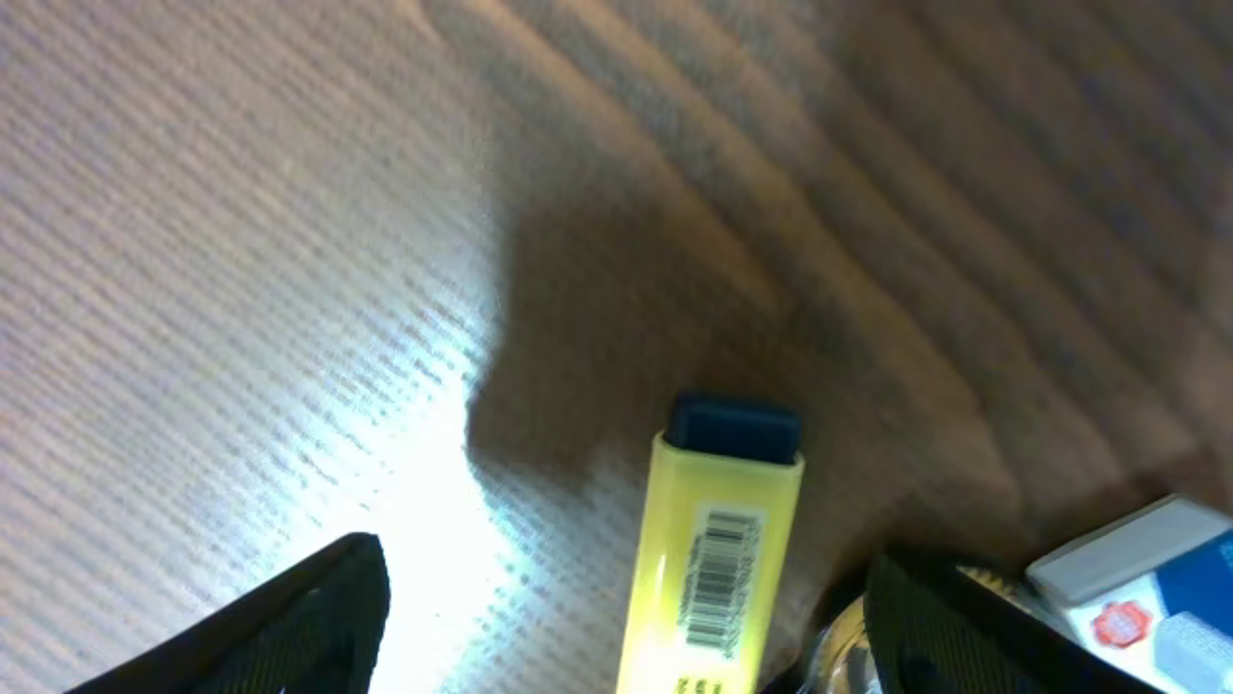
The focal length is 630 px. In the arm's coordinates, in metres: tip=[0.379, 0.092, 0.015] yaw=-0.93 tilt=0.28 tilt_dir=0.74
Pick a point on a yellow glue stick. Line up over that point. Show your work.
Yellow glue stick: at (723, 567)
Spot straight below the gripper: (619, 498)
Gap right in the picture ≈ 0.017 m
Gap up in the picture ≈ -0.005 m
Picture right, in the arm's axes = (cos(yaw), sin(yaw)) = (cos(-0.93), sin(-0.93)) = (0.598, -0.802)
Picture up, in the arm's axes = (-sin(yaw), cos(yaw)) = (0.802, 0.598)
Move = gap right × picture right + gap up × picture up = 0.017 × (0.598, -0.802) + (-0.005) × (0.802, 0.598) = (0.006, -0.017) m
Target = tip + move = (0.379, 0.092) + (0.006, -0.017) = (0.385, 0.075) m
Distance to move = √(0.006² + (-0.017)²) = 0.018 m
Lined up already (within 0.02 m)? 0.018 < 0.02, so yes
